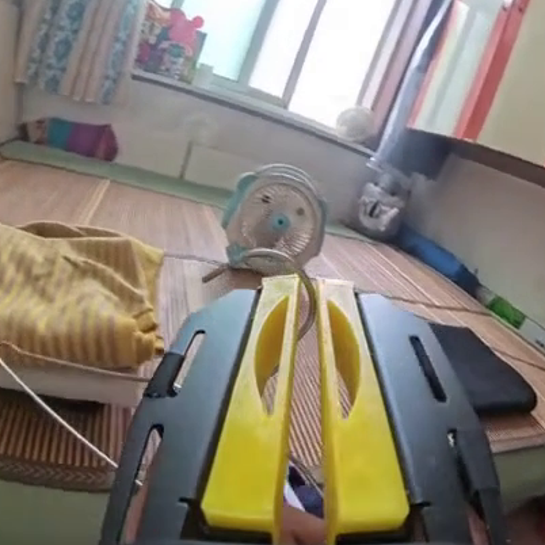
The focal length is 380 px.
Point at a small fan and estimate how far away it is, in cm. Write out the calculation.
Position in the image: (275, 206)
Opposite edges: (223, 218), (326, 218)
Apparent span = 326 - 223 = 103 px
True span ≈ 27.8 cm
Depth = focal length × true span / apparent span = 380 × 27.8 / 103 = 102.6 cm
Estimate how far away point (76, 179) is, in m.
1.20
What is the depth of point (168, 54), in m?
1.53
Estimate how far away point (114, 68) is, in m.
1.33
